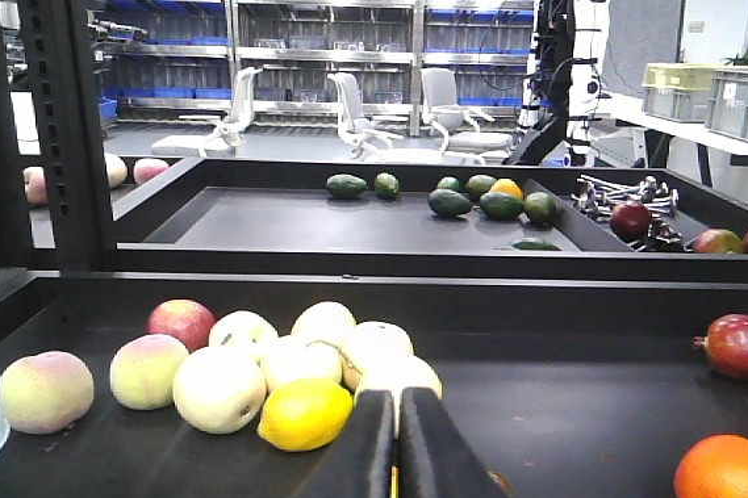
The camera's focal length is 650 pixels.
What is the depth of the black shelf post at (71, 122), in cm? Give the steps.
Actual span ≈ 7.8 cm
Edges: (38, 127), (99, 119)
Span in pixels = √((99 - 38)² + (127 - 119)²) = 62 px
Distance = focal length × actual span / span in pixels = 650 × 7.8 / 62 = 81.8 cm
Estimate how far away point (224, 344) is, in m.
0.684
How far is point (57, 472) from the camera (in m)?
0.576
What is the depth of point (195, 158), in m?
1.580
